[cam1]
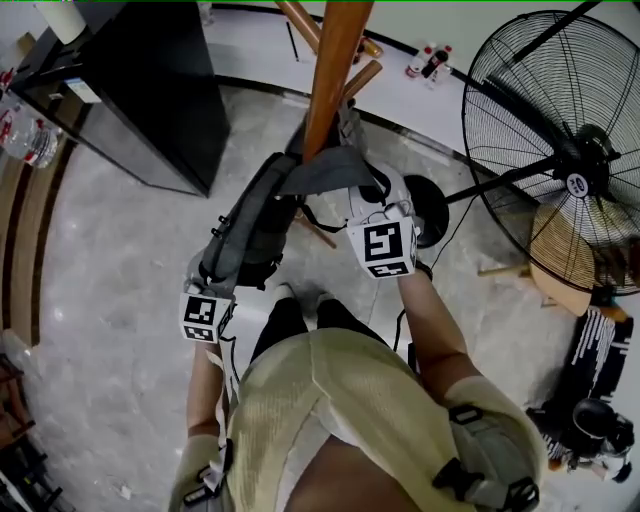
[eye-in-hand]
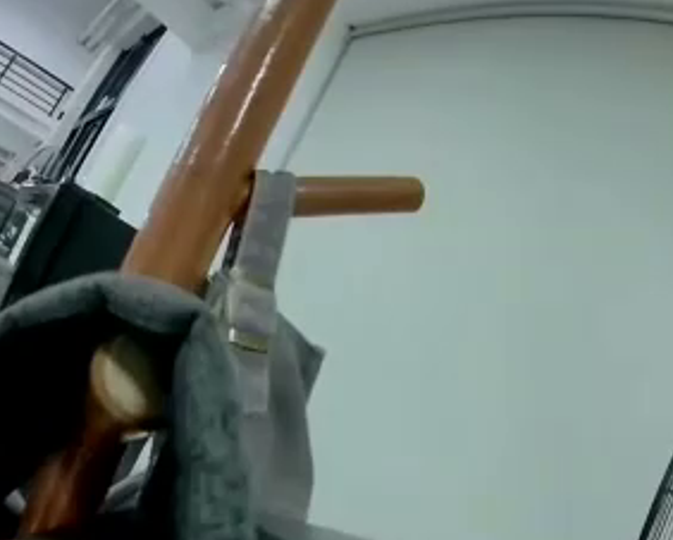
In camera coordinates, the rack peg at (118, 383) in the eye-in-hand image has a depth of 7.8 cm.
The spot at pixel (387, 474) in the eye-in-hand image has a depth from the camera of 86.6 cm.
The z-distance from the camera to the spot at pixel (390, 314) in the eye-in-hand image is 107.4 cm.
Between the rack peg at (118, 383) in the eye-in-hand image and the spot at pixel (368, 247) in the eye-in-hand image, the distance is 114.4 cm.
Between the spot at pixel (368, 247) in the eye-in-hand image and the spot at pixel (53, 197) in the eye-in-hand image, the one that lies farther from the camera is the spot at pixel (368, 247) in the eye-in-hand image.
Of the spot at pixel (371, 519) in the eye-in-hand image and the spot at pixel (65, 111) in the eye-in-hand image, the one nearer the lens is the spot at pixel (371, 519) in the eye-in-hand image.
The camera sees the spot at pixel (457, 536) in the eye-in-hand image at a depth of 73.4 cm.
